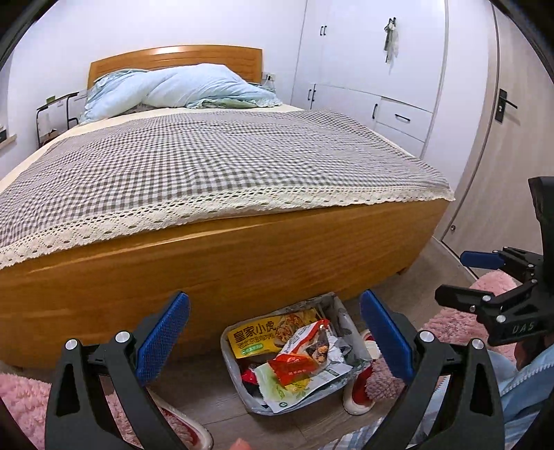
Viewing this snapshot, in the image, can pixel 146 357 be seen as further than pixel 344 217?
No

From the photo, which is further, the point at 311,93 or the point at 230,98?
the point at 311,93

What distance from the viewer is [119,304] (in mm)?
220

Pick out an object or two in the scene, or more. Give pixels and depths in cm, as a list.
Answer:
- white wardrobe [374, 69]: 107.2 cm
- pale green packet [287, 387]: 30.3 cm

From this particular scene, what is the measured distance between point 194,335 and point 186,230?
0.785 feet

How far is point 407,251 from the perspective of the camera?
2.060 feet

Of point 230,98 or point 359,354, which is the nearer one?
point 359,354

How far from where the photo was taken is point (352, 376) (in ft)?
1.040

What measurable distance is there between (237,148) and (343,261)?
0.307 m

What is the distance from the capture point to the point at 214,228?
0.764ft

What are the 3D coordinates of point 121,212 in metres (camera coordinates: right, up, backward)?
(-0.171, 0.024, -0.195)

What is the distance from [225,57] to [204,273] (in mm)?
2152

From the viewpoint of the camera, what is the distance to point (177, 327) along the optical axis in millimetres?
103

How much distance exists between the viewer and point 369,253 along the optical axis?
0.453 meters

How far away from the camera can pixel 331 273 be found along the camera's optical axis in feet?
1.393

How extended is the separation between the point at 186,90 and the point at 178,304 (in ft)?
4.473

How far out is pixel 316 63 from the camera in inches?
61.63

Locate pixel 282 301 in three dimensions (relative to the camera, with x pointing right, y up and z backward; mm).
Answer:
(17, -134, -404)
